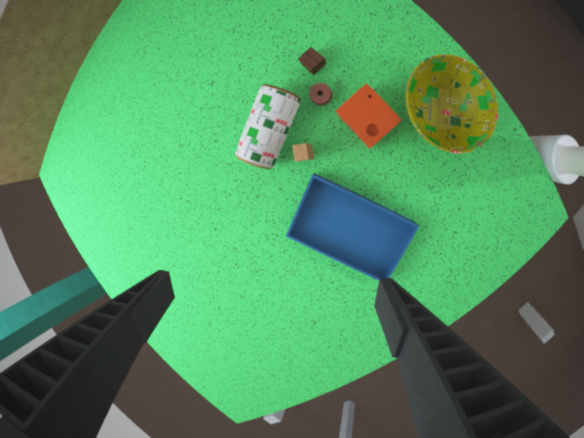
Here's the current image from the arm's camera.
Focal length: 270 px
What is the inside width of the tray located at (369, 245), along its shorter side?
4 in

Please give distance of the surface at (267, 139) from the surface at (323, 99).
4 in

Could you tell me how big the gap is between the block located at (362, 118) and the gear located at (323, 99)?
1 in

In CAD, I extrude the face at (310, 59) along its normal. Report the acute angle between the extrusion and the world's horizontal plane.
90°

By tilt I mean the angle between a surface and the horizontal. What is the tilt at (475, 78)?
71°

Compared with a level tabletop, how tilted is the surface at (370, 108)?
0°

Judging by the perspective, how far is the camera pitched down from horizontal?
71°

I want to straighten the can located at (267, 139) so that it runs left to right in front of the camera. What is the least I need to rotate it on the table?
67°

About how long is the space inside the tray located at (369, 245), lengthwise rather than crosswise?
7 in

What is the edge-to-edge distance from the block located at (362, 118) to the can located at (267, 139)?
2 in

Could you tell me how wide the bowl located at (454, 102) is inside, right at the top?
5 in

